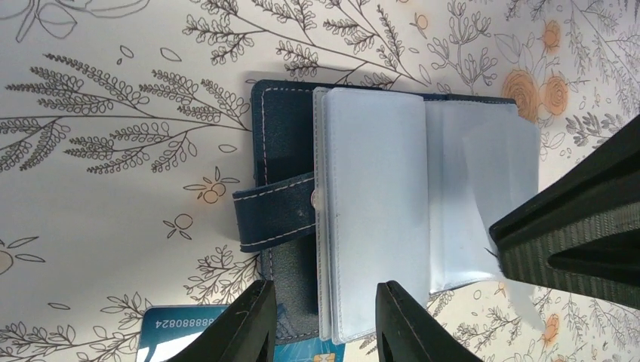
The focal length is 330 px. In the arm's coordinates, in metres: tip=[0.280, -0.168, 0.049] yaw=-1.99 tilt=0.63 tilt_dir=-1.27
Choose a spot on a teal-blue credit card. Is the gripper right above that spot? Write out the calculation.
Teal-blue credit card: pixel (174, 324)
Going straight down, the gripper lands at: (285, 267)
Offset right in the image ~ -0.039 m
Offset up in the image ~ -0.018 m
Image right, in the arm's axes = (cos(yaw), sin(yaw)) = (cos(-1.99), sin(-1.99)) = (-0.407, -0.913)
Image up, in the arm's axes = (-sin(yaw), cos(yaw)) = (0.913, -0.407)
Move = offset right * image right + offset up * image up = -0.039 * (-0.407, -0.913) + (-0.018) * (0.913, -0.407) = (-0.001, 0.043) m
New position = tip + move = (0.280, -0.168) + (-0.001, 0.043) = (0.279, -0.125) m
Length of the move = sqrt((-0.001)**2 + 0.043**2) = 0.043 m
Lined up (within 0.02 m)? 0.043 >= 0.02, so no
